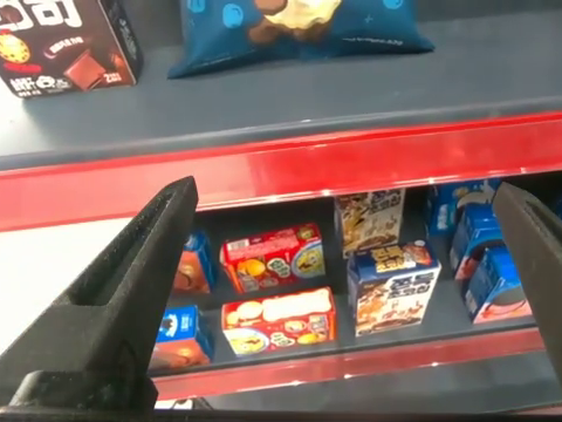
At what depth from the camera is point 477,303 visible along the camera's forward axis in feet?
1.807

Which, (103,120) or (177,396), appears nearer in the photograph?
(103,120)

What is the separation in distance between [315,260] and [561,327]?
547 mm

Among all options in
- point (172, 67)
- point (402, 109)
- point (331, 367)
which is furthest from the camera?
point (331, 367)

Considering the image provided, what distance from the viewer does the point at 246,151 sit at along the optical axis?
0.251 meters

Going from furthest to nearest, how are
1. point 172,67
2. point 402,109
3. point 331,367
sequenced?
1. point 331,367
2. point 172,67
3. point 402,109

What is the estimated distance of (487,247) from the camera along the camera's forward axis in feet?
1.789

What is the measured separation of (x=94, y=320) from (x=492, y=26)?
377 millimetres

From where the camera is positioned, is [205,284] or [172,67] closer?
[172,67]

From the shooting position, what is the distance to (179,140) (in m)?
0.257

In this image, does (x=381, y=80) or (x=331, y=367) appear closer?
(x=381, y=80)

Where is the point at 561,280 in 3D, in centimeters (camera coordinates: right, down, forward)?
(6.4, 1.6, 8.1)

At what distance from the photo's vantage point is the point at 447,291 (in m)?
0.603

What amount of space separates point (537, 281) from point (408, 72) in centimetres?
23.0

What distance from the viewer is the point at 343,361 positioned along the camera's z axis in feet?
1.882

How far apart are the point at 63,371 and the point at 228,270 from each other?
0.555 meters

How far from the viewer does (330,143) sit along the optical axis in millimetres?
248

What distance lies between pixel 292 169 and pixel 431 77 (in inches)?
4.98

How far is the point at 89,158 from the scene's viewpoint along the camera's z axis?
0.264 metres

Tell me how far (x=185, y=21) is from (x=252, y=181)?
0.126 metres

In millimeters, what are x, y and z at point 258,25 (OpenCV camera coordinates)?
(-15, -125, 261)

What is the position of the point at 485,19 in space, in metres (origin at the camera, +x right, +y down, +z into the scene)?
(0.185, -0.174, 0.330)

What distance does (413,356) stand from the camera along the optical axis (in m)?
0.579
